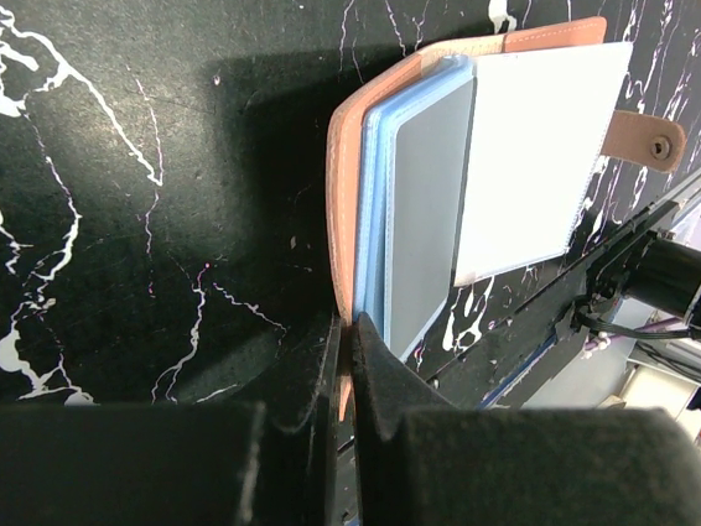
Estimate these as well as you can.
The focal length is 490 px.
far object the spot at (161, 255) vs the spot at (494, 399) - The spot at (494, 399).
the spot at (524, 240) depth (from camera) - 20.7 centimetres.
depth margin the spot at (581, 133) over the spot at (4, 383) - 8.4 centimetres.
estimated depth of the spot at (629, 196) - 38.4 centimetres.
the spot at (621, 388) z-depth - 81.2 centimetres.
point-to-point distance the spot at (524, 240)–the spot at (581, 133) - 4.8 centimetres.
